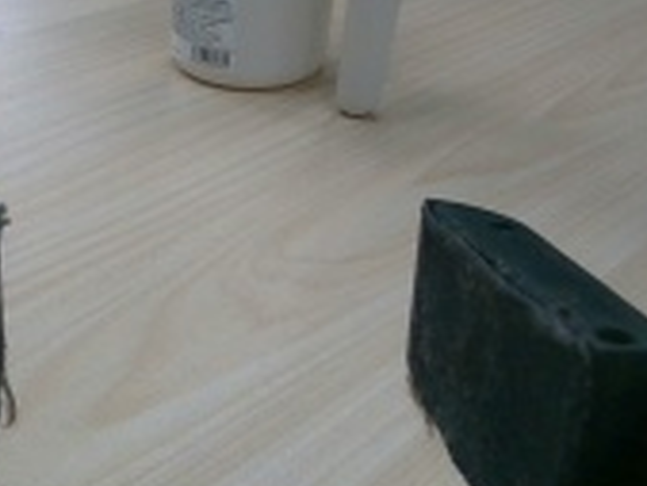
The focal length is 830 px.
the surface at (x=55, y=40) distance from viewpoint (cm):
39.4
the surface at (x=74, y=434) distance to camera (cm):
19.0
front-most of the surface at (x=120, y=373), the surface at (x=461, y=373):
surface at (x=461, y=373)
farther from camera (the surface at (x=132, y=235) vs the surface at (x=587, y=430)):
surface at (x=132, y=235)
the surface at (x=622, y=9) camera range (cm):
50.6
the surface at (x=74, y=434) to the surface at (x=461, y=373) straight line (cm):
12.1
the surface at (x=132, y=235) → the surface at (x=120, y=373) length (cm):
6.4
